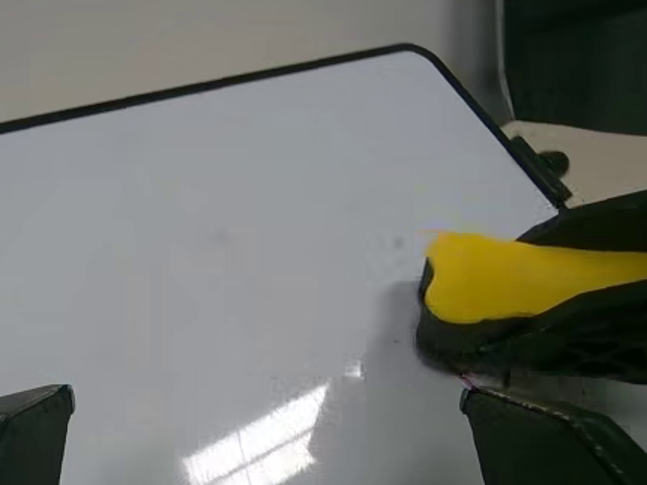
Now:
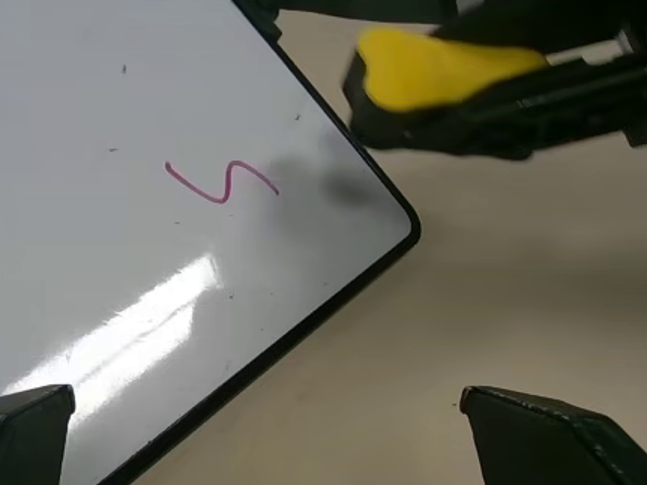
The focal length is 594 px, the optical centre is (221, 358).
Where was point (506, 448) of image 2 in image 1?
on the gripper
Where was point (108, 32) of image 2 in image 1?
[376, 188]
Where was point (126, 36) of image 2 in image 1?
[393, 193]
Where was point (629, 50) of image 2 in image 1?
out of view
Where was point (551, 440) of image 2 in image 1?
on the gripper
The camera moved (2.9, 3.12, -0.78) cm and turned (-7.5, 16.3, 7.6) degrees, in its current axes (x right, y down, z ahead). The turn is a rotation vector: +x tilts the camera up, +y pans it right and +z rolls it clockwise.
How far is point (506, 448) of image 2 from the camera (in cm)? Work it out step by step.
In image 1: it moves with the camera, so can't triangulate
Estimated depth ≈ 9.1 cm
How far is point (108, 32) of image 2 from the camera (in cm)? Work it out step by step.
In image 1: (376, 188)
Lens distortion: small
Without the rotation = (376, 188) rotated by (7.5, -16.3, -7.6) degrees = (178, 98)
Shift in x = 178 − 108 = 70 px
Pixels from centre = 178 − 221 = -43 px
Depth = (focal length × move right − pixels from centre × move ahead) / shift = (594 × 2.9 − (-43) × (-0.78)) / 70 = (1722.6 − 33.54) / 70 = 1689.06 / 70 = 24.1 cm
